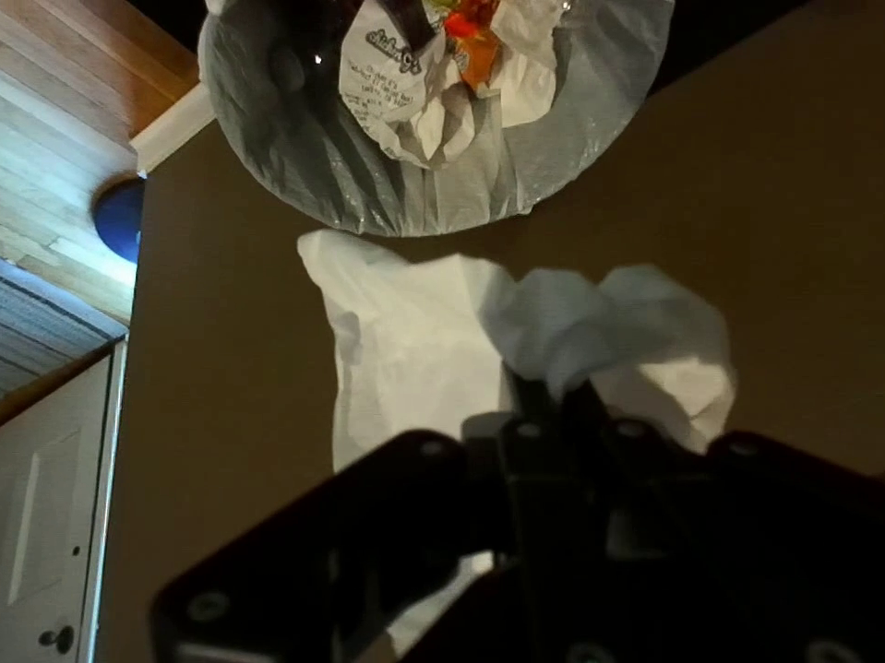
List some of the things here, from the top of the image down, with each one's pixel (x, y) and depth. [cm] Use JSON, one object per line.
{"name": "crumpled white paper bag", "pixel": [273, 88], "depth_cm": 44.8}
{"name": "blue round object", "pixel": [116, 212], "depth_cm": 175.2}
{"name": "crumpled white paper bag", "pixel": [425, 345], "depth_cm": 17.5}

